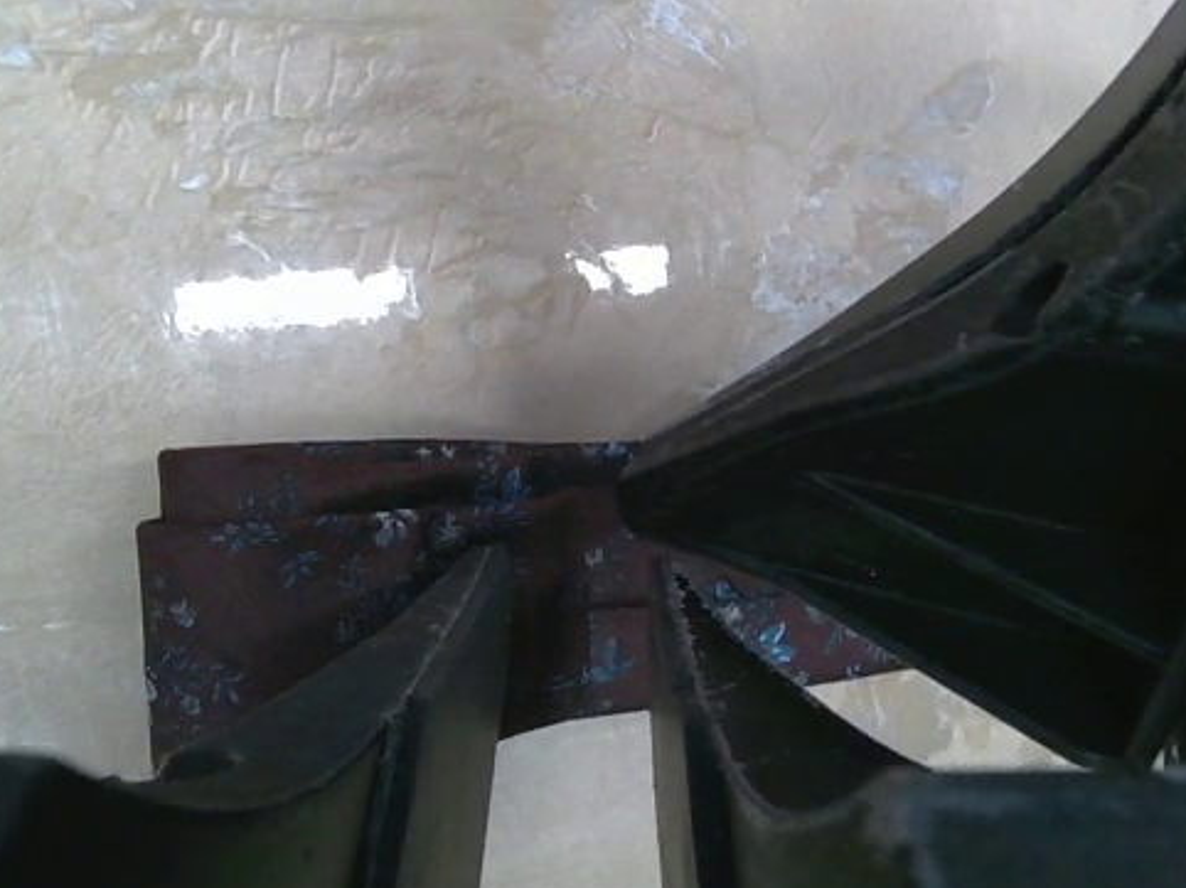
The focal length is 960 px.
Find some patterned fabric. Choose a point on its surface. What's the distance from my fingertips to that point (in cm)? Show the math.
Where the fingertips would meet: pixel (575, 577), depth ≈ 14.8 cm
Patterned fabric: pixel (286, 547), depth ≈ 12.9 cm
Ahead = object depth − fingertip depth = 12.9 − 14.8 = -1.9 cm
Right of the fingertips ≈ -3.8 cm
Down from the fingertips ≈ -0.7 cm
Distance = √(ahead² + right² + down²) = √((-1.9)² + (-3.8)² + (-0.7)²) = 4.3 cm
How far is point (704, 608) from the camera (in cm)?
11.9
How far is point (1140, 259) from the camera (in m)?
0.080
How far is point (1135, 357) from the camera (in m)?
0.087
